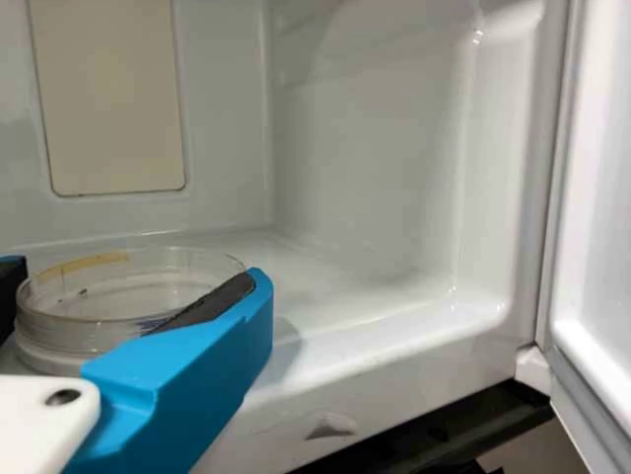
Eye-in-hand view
Q: i need the depth for point (283, 260)
Report lengths in meters. Round it. Reply in plain English.
A: 0.30 metres, roughly.
Q: Is the incubator located at (365, 148) nearer to the camera than point (452, 24), or the other way round? Reply in plain English.
A: I'd say point (452, 24).
Q: Depth of point (239, 24) from the viewer (meters)? Round it. Reply in plain English.
A: Estimated at 0.38 metres.
Q: Does point (58, 118) fall at a range of less than 0.7 metres from the camera?
A: yes
Q: Tell me the distance from the camera to point (526, 240). Report lengths in meters. Round it. Reply in plain English.
A: It's roughly 0.20 metres from the lens.
Q: How far into the scene is point (427, 31), counting from the camera (meters)? Round it. Reply in plain English.
A: I'd say 0.24 metres.
